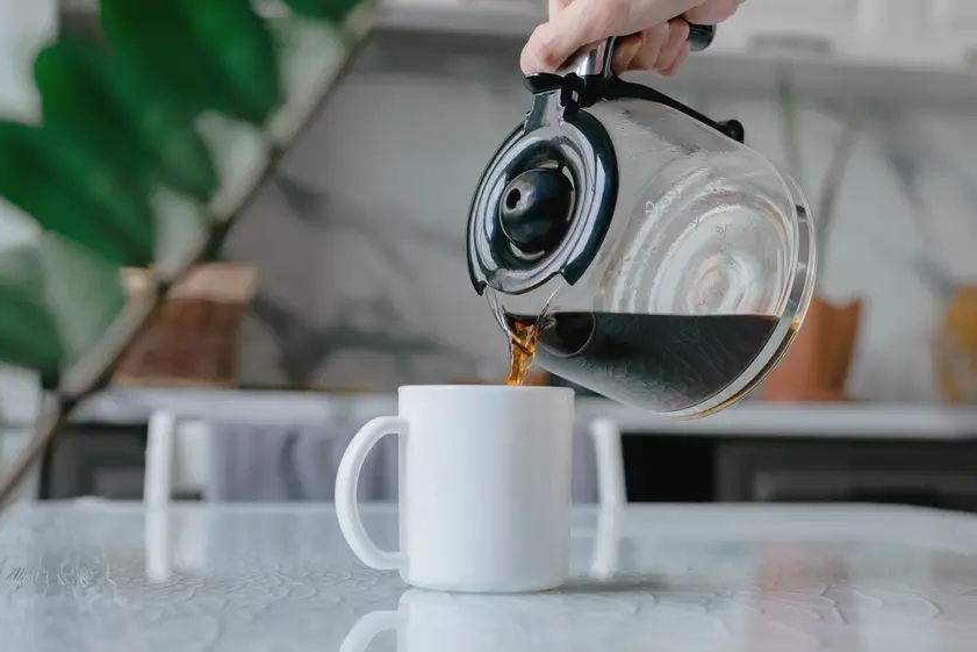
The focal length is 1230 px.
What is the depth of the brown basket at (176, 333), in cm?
201.2
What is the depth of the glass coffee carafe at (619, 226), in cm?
62.6
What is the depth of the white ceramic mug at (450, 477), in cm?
58.8
